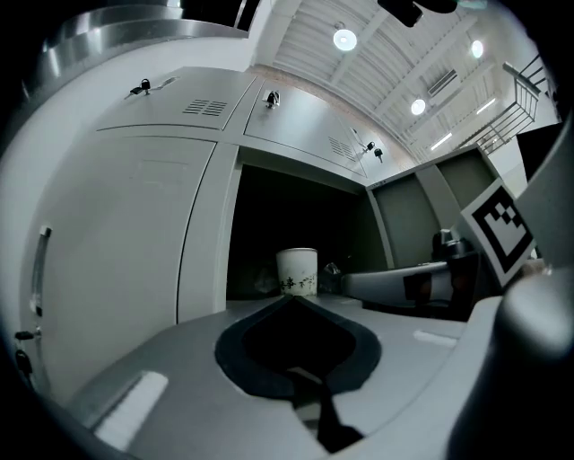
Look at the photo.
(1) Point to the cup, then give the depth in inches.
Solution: (297,270), 7.7 in
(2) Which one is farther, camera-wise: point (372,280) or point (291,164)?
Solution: The farther one is point (291,164).
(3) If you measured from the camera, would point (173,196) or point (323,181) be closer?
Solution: Pretty sure it's point (173,196).
